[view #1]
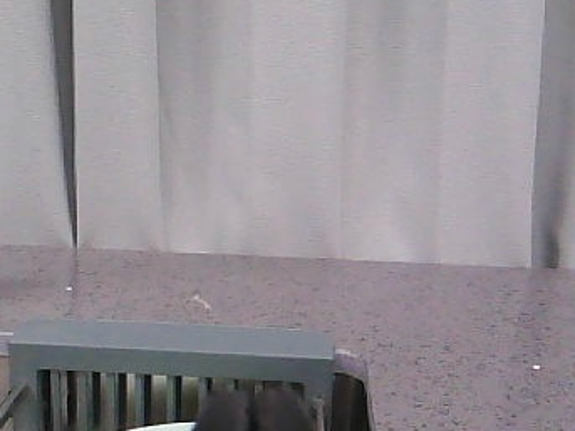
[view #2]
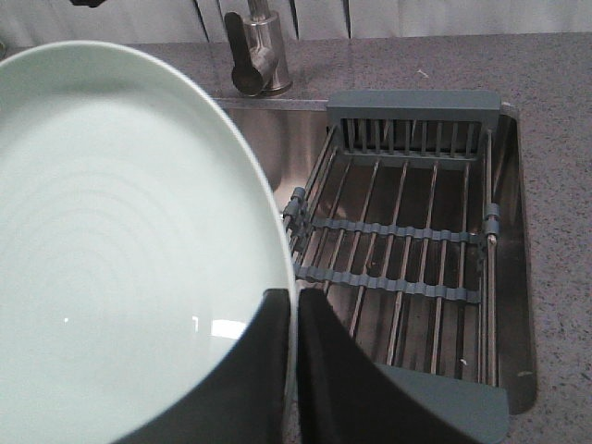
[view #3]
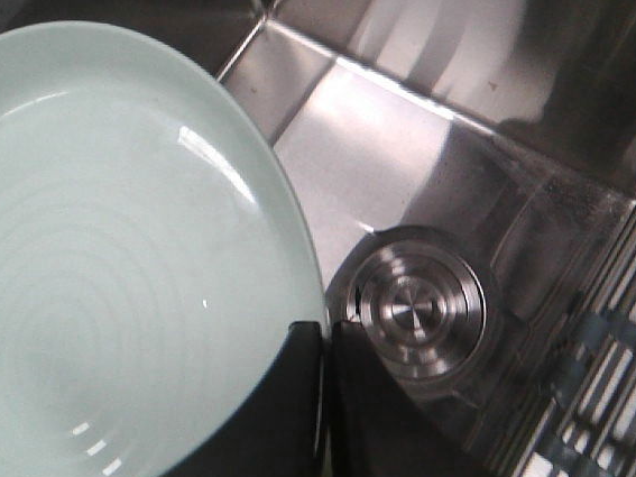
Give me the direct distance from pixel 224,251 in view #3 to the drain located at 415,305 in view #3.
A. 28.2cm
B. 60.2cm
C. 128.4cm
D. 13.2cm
A
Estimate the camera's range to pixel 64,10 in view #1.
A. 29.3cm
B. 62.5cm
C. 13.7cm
B
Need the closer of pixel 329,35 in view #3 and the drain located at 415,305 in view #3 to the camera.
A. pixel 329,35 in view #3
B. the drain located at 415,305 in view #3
B
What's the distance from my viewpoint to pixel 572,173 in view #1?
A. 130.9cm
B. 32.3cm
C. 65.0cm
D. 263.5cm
C
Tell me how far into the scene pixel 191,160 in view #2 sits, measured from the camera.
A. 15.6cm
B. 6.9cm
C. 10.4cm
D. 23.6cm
A
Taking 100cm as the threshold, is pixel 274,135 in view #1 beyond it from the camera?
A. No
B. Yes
A
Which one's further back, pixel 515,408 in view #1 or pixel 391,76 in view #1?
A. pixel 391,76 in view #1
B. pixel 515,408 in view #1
A
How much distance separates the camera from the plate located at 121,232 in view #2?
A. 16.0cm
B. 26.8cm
A
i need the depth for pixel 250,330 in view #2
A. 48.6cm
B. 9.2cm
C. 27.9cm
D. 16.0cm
B
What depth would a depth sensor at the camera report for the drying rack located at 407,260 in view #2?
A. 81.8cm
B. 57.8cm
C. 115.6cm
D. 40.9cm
D
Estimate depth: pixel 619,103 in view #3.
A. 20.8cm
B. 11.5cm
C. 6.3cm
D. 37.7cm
D
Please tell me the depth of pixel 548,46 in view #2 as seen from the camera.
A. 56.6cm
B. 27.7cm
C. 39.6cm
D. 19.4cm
A
